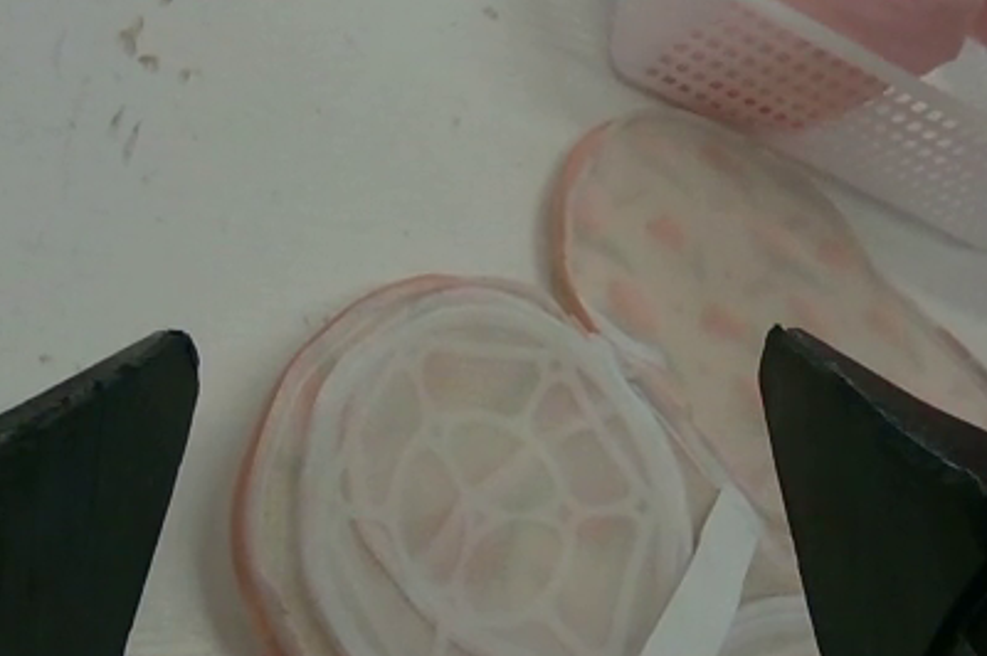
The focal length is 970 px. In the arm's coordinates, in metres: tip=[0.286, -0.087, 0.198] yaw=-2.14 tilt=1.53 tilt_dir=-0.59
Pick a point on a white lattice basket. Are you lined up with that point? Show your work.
White lattice basket: at (985, 149)
Where the gripper would land if it went straight down: (225, 635)
Offset right in the picture ≈ 0.316 m
Offset up in the picture ≈ 0.248 m
Picture right, in the arm's axes = (cos(yaw), sin(yaw)) = (cos(-2.14), sin(-2.14)) = (-0.539, -0.842)
Picture up, in the arm's axes = (-sin(yaw), cos(yaw)) = (0.842, -0.539)
Move = offset right × picture right + offset up × picture up = 0.316 × (-0.539, -0.842) + 0.248 × (0.842, -0.539) = (0.038, -0.400) m
New position = tip + move = (0.286, -0.087) + (0.038, -0.400) = (0.324, -0.487) m
Length of the move = √(0.038² + (-0.400)²) = 0.402 m
Lined up (within 0.02 m)? 0.402 ≥ 0.02, so no
